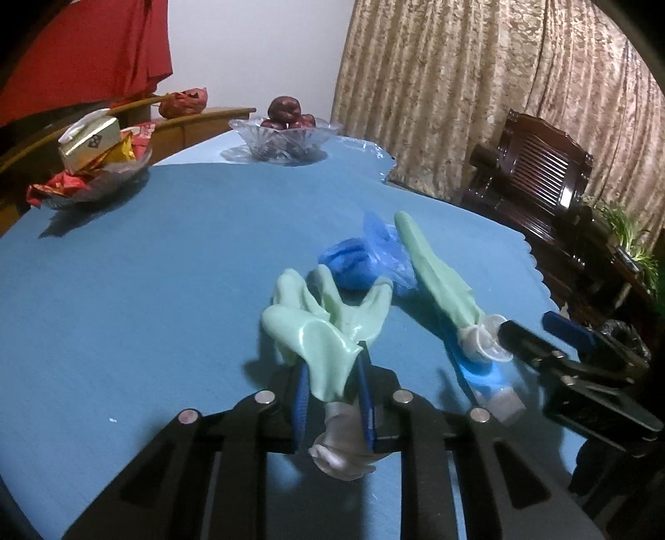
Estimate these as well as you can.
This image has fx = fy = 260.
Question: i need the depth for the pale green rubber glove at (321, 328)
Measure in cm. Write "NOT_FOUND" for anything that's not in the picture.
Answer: about 11.0 cm

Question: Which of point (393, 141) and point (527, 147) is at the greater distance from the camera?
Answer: point (393, 141)

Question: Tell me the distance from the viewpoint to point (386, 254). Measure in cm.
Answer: about 20.0 cm

